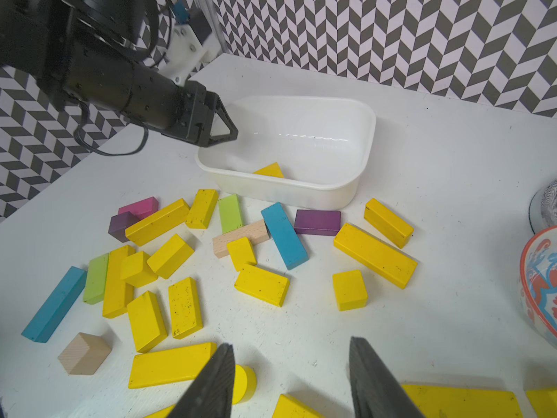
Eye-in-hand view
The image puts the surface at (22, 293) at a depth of 34.0 cm.
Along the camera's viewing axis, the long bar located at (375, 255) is 27.0 cm out.
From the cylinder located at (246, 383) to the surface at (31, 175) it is 63.9 cm.
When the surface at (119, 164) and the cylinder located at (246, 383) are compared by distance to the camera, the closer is the cylinder located at (246, 383).
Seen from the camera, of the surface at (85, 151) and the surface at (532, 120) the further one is the surface at (85, 151).
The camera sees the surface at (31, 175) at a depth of 50.8 cm.
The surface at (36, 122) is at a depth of 48.8 cm.
